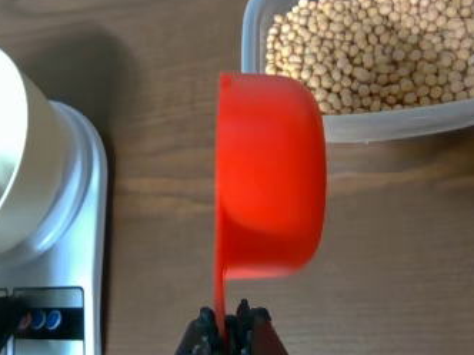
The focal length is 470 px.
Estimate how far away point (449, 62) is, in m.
0.252
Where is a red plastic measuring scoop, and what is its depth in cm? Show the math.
Position in the image: (271, 181)
Edge pixels: (216, 201), (325, 203)
Apparent span = sqrt((325 - 216)**2 + (203 - 201)**2) = 109 px
Actual span ~ 2.3 cm
Distance = focal length * actual span / apparent span = 470 * 2.3 / 109 = 9.9 cm
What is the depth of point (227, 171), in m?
0.092
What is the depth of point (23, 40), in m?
0.468
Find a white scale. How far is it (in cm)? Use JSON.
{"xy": [50, 270], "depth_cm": 35.4}
